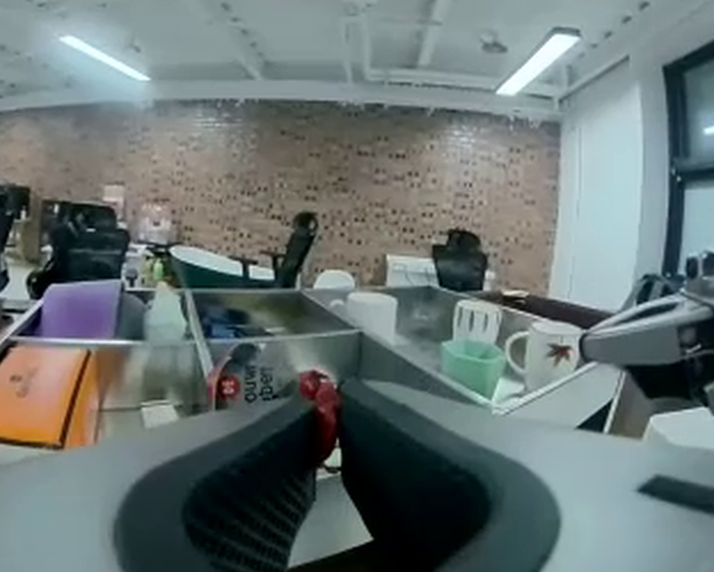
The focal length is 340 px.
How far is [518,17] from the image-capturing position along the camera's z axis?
2.07 meters

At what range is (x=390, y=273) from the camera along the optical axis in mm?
3318

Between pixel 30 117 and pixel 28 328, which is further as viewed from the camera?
pixel 30 117

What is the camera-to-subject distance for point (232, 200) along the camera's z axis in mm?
3542

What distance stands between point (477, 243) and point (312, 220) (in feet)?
4.12

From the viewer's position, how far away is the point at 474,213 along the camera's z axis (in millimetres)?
3542

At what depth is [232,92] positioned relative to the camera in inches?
128.22

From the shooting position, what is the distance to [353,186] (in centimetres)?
350.1

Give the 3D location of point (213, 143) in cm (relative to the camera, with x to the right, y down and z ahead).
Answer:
(-159.3, -156.9, 340.8)

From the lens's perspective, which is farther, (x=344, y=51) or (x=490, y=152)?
(x=490, y=152)

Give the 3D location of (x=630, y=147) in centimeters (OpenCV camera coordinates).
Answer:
(223.8, -100.7, 227.8)

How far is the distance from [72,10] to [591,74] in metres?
4.80

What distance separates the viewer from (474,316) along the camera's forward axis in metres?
0.56

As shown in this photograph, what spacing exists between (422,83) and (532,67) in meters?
1.23

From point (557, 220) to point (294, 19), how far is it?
3373mm

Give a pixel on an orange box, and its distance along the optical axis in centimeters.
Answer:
(21,394), 18.6 centimeters

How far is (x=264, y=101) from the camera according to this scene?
3.33 meters

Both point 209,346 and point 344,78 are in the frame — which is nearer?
point 209,346
